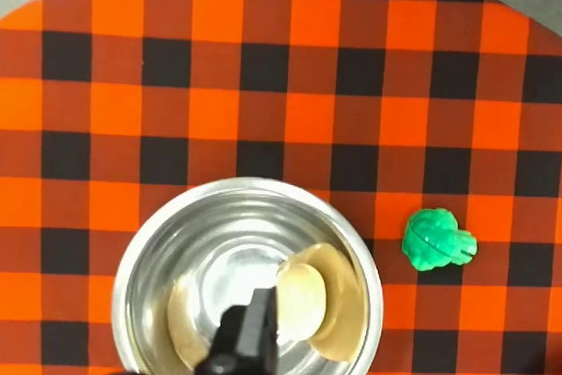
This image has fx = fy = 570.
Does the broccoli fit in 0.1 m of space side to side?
yes
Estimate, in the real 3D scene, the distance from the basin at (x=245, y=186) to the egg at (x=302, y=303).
around 0.107 m
